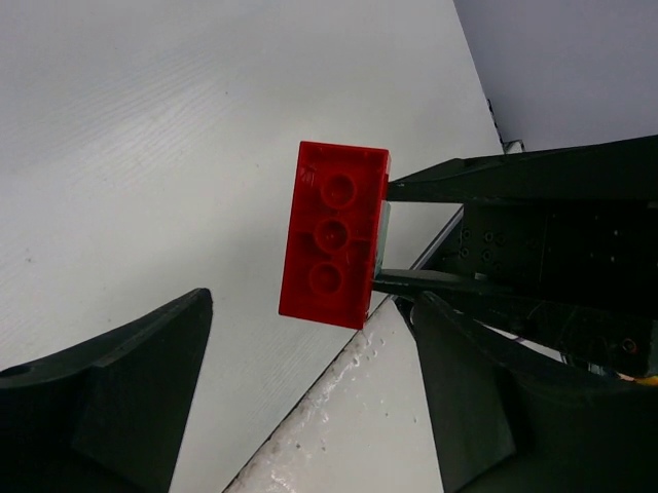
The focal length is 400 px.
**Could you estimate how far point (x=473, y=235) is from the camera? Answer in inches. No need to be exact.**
8 inches

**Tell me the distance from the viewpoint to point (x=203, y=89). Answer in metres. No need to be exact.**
0.34 metres

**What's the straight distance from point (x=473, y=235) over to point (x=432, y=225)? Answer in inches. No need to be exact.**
13 inches

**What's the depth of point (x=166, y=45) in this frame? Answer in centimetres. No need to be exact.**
32 centimetres

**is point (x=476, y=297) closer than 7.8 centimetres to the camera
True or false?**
false

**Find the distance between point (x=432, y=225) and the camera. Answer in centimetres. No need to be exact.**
54 centimetres

